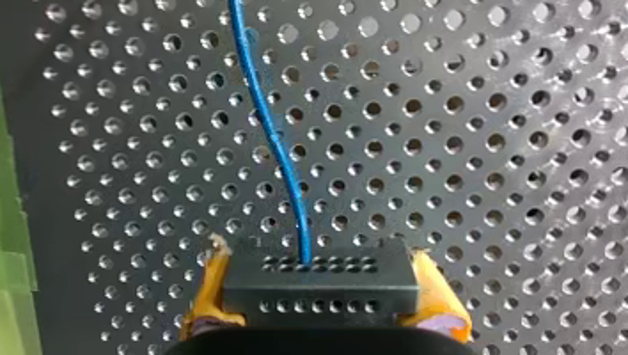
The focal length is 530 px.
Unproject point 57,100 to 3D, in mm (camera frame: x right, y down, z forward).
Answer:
(-139, -42, 291)

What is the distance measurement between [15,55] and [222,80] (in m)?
0.112

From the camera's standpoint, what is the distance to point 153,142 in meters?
0.291

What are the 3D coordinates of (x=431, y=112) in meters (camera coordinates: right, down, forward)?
(0.059, -0.032, 0.270)

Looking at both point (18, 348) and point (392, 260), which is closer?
point (392, 260)

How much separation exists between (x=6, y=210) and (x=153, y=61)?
0.427 feet

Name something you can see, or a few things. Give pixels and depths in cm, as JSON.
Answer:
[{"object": "black connector", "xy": [320, 283], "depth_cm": 10.9}, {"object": "perforated table", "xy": [508, 149], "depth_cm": 27.0}]

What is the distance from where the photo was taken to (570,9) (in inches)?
9.86

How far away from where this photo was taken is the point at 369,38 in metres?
0.264

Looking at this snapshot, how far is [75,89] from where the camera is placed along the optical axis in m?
0.291

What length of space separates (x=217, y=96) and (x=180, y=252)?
9.4 cm

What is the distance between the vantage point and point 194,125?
286 millimetres

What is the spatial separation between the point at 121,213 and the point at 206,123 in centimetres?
7.5

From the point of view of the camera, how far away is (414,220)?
0.290 meters

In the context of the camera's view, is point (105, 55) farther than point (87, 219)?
No

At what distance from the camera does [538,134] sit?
0.269 metres

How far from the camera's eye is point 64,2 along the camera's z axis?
0.277m

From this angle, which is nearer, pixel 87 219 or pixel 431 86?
pixel 431 86
